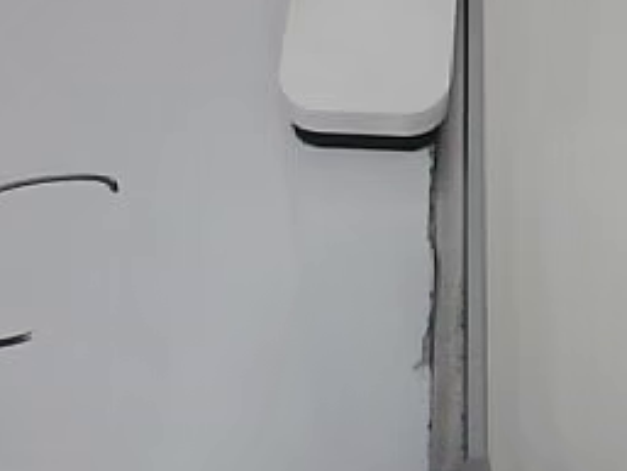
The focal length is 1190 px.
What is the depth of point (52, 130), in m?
0.443
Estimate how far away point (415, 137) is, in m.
0.434
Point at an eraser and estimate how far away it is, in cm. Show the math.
Position in the image: (376, 10)
Edge pixels: (290, 4), (460, 15)
Apparent size = √((460 - 290)² + (15 - 4)²) = 170 px
True size ≈ 6.4 cm
Depth = focal length × true size / apparent size = 1190 × 6.4 / 170 = 44.8 cm
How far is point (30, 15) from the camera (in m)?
0.479
